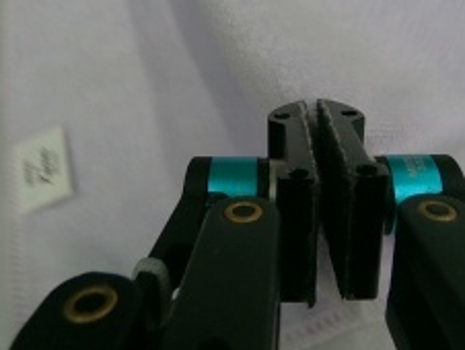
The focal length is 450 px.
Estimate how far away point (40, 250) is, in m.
0.15
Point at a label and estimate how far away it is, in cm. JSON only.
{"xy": [44, 171], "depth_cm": 16.1}
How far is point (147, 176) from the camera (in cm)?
15.7
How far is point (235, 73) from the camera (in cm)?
17.2
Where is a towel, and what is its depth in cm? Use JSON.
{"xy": [447, 1], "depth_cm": 18.5}
